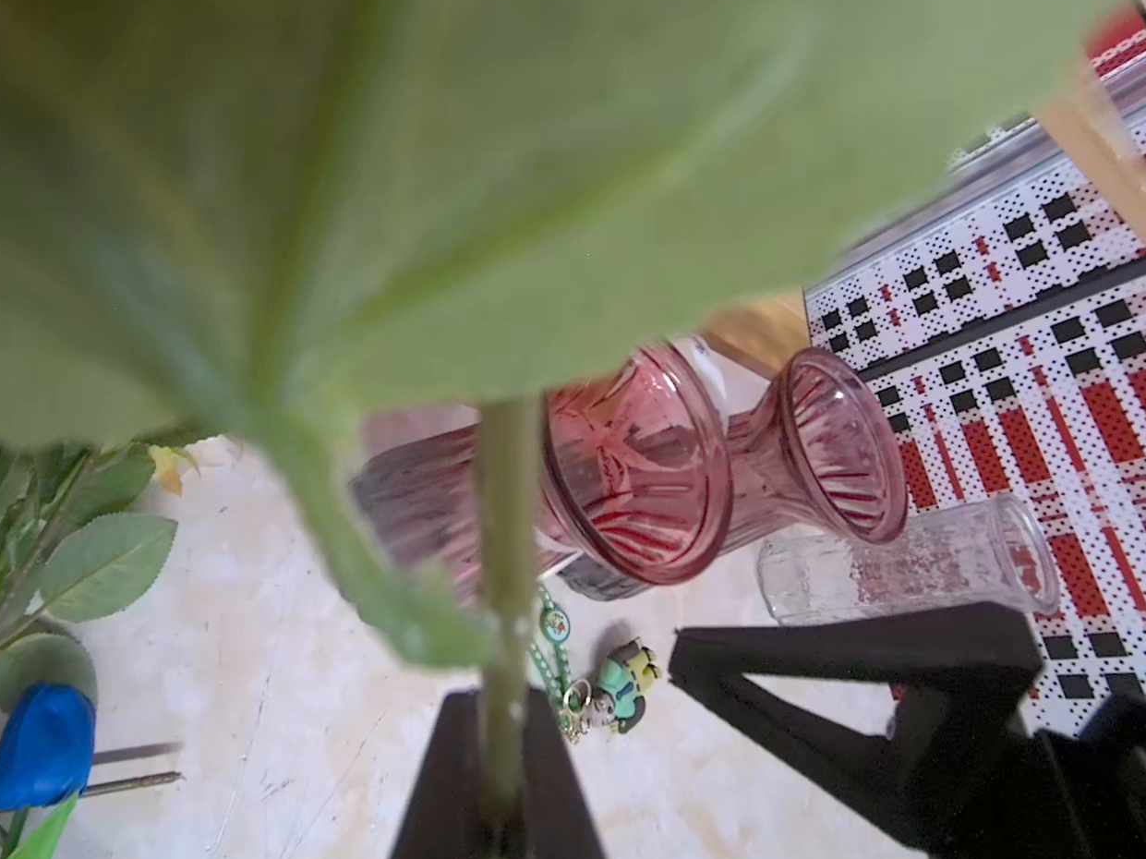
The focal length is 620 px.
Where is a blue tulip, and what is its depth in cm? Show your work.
Position in the image: (41, 763)
Edges: (1, 737), (89, 768)
Size in the image = sqrt((89 - 1)^2 + (768 - 737)^2) = 93 px
Physical size ≈ 3.5 cm
Depth = focal length * physical size / size in the image = 620 * 3.5 / 93 = 23.3 cm
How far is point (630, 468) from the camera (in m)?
0.272
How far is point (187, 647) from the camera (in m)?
0.314
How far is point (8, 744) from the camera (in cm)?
24.2
